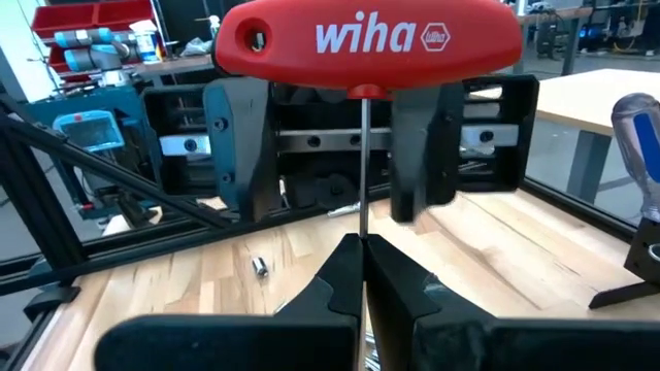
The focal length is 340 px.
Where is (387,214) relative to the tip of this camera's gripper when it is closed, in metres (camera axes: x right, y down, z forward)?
(0.082, 0.028, 0.442)

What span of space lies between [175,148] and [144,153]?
2.44 metres

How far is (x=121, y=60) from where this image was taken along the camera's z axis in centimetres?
203.6

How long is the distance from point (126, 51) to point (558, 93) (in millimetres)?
2357

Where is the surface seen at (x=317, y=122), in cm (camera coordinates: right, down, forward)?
(-0.7, -3.2, 16.4)

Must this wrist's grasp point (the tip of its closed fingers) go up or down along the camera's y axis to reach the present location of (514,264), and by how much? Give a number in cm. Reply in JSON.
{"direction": "down", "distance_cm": 7.8}

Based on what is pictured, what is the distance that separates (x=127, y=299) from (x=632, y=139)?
1.827 ft

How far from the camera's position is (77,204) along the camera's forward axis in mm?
2083

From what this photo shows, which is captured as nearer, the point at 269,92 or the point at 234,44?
the point at 234,44

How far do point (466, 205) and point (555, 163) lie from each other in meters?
2.30

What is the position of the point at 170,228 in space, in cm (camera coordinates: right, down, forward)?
(-26.5, 6.8, 54.7)

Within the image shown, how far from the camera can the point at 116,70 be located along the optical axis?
201.1 cm

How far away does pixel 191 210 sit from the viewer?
0.51 m

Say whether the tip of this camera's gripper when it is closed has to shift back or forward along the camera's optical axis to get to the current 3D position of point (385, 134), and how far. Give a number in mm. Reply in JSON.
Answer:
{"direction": "forward", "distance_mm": 43}

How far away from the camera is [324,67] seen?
88 millimetres

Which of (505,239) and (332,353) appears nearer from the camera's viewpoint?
(332,353)

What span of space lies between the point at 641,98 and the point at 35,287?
0.71m

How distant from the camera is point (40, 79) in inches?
131.72

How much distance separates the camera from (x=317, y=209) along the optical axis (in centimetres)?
57.5

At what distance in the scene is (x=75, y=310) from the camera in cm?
42.4

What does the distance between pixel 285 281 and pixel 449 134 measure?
13.49 inches

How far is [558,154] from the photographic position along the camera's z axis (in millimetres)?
2511

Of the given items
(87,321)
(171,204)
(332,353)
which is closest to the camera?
(332,353)

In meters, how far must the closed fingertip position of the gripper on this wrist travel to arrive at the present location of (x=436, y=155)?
0.06

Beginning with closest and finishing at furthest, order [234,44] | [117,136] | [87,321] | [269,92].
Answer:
[234,44] → [269,92] → [87,321] → [117,136]

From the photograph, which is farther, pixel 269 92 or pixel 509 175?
pixel 509 175

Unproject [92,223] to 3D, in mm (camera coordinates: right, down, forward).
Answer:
(-1547, 234, 2134)
